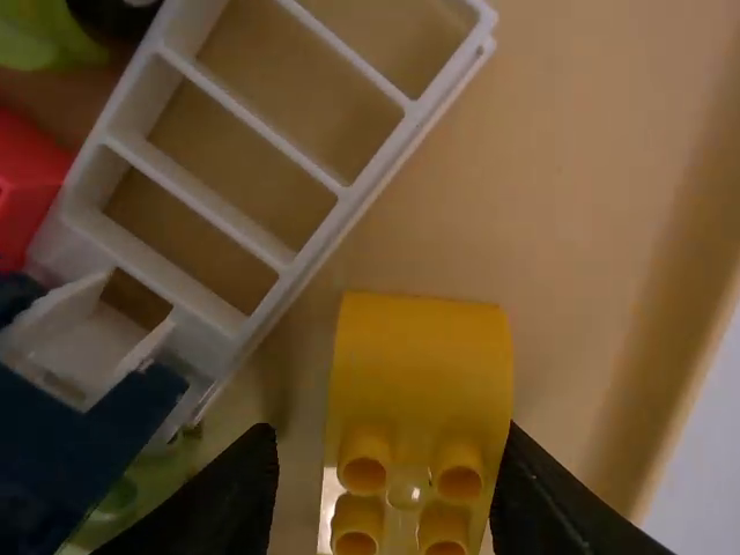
pixel <156, 408> range from camera	6.5 cm
lens-to-pixel <533, 370> distance	9.4 cm
camera-to-yellow block located at <424, 360> distance	7.6 cm
distance from camera to pixel <576, 368>	9.4 cm
pixel <269, 172> / pixel <652, 53> distance	6.9 cm
depth reading for pixel <527, 93>	7.8 cm
